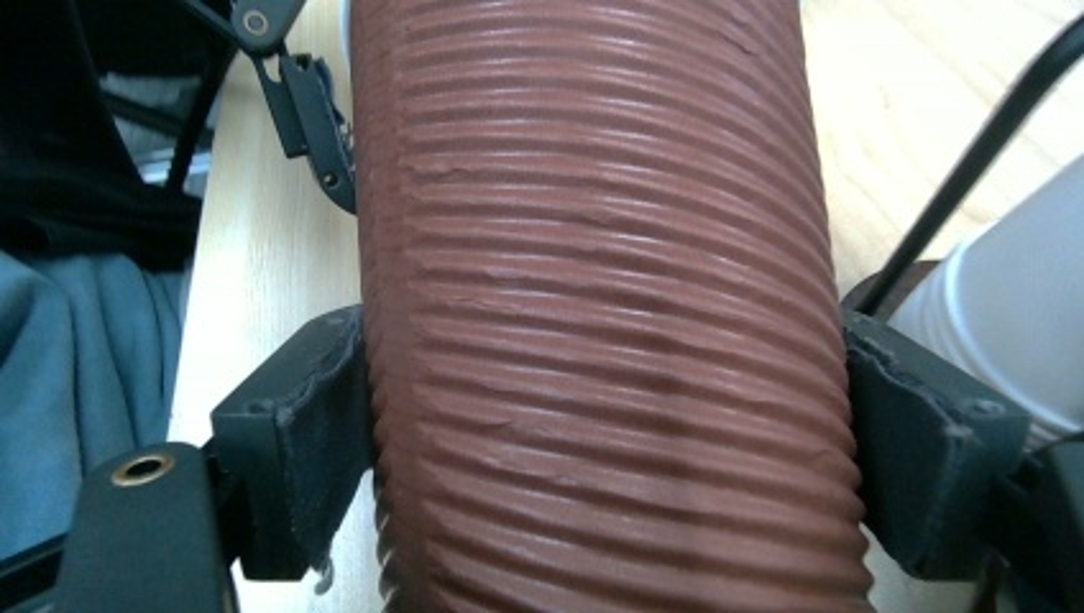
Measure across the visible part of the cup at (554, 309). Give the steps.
Real size ≈ 6.2 cm
Opposite edges: (368, 321), (835, 293)
Size in the image = √((835 - 368)² + (321 - 293)²) = 468 px
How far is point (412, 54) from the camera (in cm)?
6.8
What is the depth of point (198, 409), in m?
0.214
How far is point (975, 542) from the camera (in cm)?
6.6
